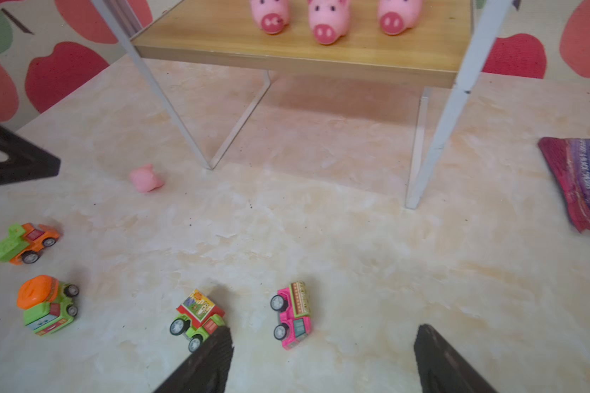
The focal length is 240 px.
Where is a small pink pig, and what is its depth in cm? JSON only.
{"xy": [334, 19], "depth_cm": 16.8}
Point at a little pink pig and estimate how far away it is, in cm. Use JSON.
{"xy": [278, 16], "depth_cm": 18.8}
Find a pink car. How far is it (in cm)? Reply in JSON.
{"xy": [290, 301], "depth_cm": 21.8}
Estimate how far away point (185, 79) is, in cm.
49.1
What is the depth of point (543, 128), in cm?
33.2
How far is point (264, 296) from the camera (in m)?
0.248
